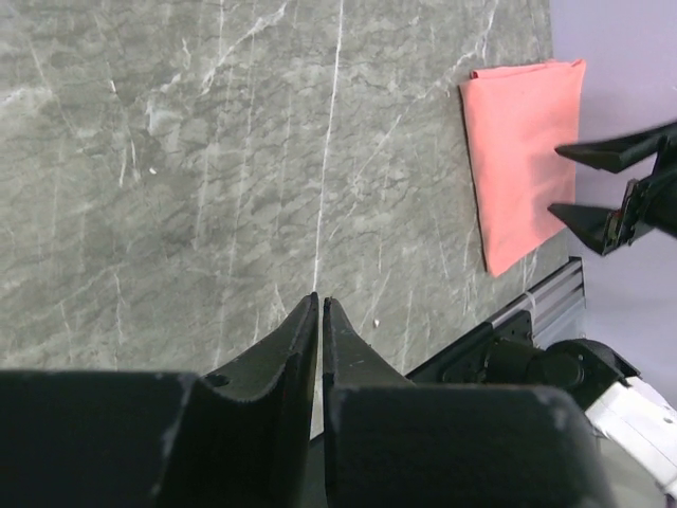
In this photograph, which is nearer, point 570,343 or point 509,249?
point 570,343

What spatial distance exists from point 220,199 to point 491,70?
0.363 metres

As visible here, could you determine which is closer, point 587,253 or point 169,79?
point 169,79

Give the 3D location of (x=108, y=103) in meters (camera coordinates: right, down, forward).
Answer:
(-0.143, -0.096, 0.257)

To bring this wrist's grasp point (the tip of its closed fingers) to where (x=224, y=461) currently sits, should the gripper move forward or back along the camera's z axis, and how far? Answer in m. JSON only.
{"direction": "back", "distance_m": 0.108}

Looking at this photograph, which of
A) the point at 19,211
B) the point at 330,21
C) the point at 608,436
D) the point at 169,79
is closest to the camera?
the point at 19,211

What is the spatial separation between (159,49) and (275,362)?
268 millimetres

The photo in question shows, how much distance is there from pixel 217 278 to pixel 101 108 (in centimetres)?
13.4

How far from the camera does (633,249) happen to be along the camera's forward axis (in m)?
0.626

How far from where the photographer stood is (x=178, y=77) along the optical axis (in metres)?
0.281

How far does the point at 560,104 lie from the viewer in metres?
0.534

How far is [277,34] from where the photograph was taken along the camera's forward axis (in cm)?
32.5

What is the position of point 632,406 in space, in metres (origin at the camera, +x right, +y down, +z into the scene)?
(0.276, 0.140, 0.382)

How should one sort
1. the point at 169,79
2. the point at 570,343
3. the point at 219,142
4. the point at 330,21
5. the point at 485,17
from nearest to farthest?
the point at 169,79 < the point at 219,142 < the point at 330,21 < the point at 570,343 < the point at 485,17

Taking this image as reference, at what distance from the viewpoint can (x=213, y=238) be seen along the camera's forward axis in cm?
30.5

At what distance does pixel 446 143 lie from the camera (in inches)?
18.09

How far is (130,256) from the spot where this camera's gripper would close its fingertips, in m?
0.179

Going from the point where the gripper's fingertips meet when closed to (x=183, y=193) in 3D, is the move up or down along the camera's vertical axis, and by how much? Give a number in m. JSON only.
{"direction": "up", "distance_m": 0.062}

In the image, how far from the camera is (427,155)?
44.2cm

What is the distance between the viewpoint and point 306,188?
0.351 metres

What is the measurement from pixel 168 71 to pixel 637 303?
0.724 meters

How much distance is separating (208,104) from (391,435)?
0.307 m

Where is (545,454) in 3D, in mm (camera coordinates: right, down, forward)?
(15, 15, 30)

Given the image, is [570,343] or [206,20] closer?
[206,20]

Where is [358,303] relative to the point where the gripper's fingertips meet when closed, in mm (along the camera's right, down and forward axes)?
(26, 27, 246)

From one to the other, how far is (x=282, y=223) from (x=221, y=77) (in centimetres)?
11.8

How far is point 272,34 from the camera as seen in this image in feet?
1.055
